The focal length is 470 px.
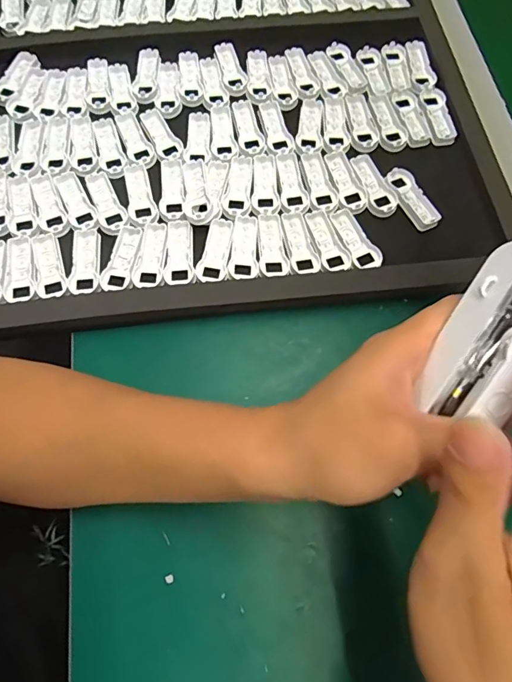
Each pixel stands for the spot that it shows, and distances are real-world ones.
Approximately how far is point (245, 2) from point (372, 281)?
313 mm

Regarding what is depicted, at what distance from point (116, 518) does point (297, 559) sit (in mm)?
114

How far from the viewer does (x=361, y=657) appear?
0.948 ft

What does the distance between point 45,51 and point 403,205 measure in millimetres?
344

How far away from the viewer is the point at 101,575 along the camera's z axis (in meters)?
0.295

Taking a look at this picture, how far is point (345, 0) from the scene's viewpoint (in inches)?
17.03

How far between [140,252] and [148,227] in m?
0.023

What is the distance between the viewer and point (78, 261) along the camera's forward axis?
342 mm

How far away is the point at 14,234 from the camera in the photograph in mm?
347

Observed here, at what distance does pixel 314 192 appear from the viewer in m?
0.370

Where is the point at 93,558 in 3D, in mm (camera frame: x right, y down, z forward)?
(-98, 130, 296)

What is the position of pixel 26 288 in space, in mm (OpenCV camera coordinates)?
(-167, -39, 337)

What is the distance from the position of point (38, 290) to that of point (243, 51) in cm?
27.9

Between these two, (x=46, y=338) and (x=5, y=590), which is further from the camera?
(x=5, y=590)

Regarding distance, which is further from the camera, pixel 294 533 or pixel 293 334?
pixel 293 334

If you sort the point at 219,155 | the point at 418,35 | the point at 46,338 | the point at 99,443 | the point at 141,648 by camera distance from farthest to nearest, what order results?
the point at 418,35 → the point at 219,155 → the point at 46,338 → the point at 141,648 → the point at 99,443

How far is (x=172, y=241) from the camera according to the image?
35.1 cm

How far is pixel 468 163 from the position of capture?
0.388 m

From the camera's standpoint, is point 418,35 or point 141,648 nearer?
point 141,648

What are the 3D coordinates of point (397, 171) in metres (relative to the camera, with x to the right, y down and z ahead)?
(0.114, -0.137, 0.376)

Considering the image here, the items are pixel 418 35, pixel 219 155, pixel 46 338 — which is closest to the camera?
pixel 46 338

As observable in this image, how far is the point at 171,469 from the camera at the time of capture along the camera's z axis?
24.9 cm

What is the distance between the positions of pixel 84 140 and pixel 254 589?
1.155 feet
